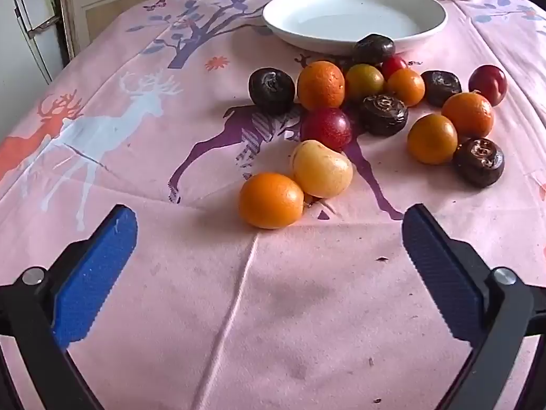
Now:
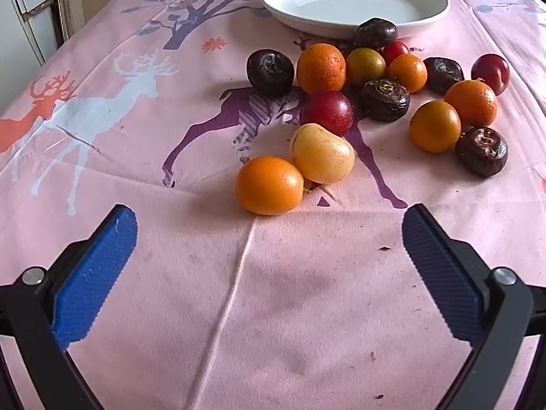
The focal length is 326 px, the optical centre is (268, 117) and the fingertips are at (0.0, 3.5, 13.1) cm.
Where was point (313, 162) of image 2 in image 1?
[312, 178]
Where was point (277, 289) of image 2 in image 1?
[278, 299]
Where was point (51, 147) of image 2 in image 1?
[60, 165]
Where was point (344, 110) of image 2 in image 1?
[343, 125]
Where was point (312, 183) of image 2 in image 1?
[312, 197]
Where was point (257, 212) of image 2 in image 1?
[259, 226]
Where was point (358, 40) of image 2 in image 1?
[357, 57]
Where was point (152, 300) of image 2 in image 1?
[159, 310]
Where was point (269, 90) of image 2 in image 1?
[271, 107]
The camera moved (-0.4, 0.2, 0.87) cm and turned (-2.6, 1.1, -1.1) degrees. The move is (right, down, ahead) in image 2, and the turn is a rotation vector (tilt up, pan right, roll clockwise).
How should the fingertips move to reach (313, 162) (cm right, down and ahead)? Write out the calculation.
Match in image 1: (312, 178)
Lens distortion: small
Corrected for the turn = (312, 178) rotated by (2.6, -1.1, 1.1) degrees = (304, 163)
Parallax in x = 304 - 313 = -9 px, too small to triangulate
Estimated depth ≈ 19.3 cm
Right of the camera = (x - centre x) × depth / focal length = (313 - 268) × 19.3 / 326 = 2.7 cm
Down from the camera = (y - centre y) × depth / focal length = (162 - 117) × 19.3 / 326 = 2.7 cm
From the fingertips = (right, down, depth) - fingertips = (2.7, 2.7, 19.3) - (0.0, 3.5, 13.1) = (2.7, -0.8, 6.2) cm
Would closing now pinch that exact spot? no
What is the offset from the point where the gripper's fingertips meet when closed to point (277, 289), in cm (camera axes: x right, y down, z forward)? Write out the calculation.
Match in image 1: (278, 299)
Lens distortion: too large to triangulate
Estimated depth ≈ 15.5 cm
Right of the camera ≈ 0.4 cm
Down from the camera ≈ 9.1 cm
From the fingertips = (right, down, depth) - fingertips = (0.4, 9.1, 15.5) - (0.0, 3.5, 13.1) = (0.4, 5.6, 2.4) cm
Would closing now pinch that exact spot? no
